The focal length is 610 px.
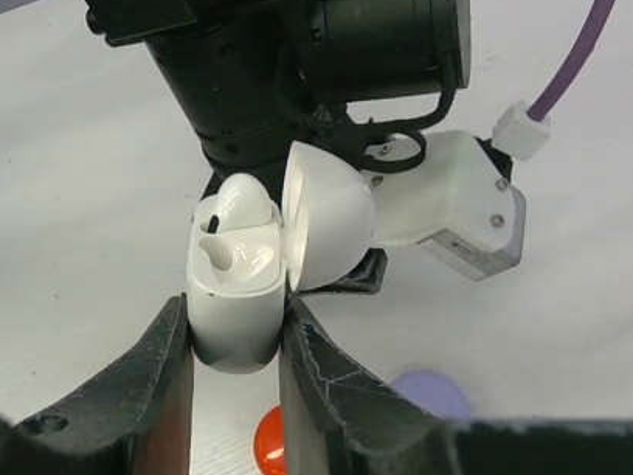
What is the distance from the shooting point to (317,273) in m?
0.124

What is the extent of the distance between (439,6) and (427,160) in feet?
0.272

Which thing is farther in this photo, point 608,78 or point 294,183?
point 608,78

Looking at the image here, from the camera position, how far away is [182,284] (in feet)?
1.363

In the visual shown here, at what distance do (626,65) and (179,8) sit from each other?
44.0 centimetres

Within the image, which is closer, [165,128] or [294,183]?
[294,183]

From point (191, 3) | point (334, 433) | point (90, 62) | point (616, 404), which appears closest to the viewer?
point (334, 433)

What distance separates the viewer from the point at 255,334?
118mm

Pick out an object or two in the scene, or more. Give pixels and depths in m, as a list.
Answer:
- white charging case (233, 308): 0.114 m

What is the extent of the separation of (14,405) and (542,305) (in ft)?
1.120

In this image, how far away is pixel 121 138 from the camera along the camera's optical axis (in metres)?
0.501

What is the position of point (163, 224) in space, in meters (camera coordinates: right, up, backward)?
(-0.115, 0.010, -0.446)

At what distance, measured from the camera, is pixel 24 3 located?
68.2cm

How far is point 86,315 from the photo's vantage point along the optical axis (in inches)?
15.94

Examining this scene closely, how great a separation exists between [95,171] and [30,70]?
0.168m

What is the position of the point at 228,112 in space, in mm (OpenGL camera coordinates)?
(-35, 49, -236)

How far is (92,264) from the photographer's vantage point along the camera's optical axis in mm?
429

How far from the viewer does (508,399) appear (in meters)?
0.361
